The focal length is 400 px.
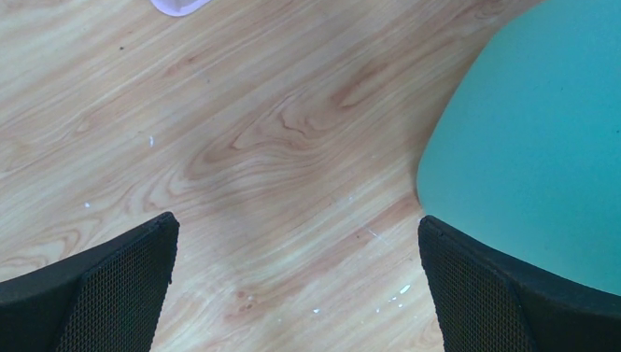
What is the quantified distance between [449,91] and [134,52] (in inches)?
9.12

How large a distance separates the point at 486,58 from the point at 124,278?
28.8 cm

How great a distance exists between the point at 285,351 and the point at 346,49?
231mm

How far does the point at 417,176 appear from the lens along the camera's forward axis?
0.307 m

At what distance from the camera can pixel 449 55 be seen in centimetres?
30.5

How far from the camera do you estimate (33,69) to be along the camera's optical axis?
0.268m

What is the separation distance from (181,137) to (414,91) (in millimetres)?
174

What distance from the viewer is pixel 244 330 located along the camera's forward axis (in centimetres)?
30.0

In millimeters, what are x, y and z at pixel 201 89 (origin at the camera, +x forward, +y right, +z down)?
(284, -78, -62)

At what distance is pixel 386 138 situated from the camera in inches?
11.95

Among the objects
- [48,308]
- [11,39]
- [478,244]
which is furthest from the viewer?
[11,39]

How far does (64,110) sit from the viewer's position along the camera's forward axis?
0.273 meters

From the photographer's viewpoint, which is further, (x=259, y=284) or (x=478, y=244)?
(x=259, y=284)

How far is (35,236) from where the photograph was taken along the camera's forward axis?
27.6 cm

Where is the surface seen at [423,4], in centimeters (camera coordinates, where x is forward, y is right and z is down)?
(30.0, 8.4, -12.8)

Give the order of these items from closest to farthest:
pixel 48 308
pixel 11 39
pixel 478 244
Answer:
pixel 48 308, pixel 478 244, pixel 11 39

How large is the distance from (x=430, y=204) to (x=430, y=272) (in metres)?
0.165

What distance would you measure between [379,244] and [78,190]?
22.2 cm

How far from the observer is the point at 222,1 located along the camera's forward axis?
281mm

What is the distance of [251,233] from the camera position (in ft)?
0.971

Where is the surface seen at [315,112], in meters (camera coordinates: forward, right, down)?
(0.295, 0.003, -0.046)

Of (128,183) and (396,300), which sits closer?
(128,183)

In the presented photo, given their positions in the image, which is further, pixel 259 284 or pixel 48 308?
pixel 259 284
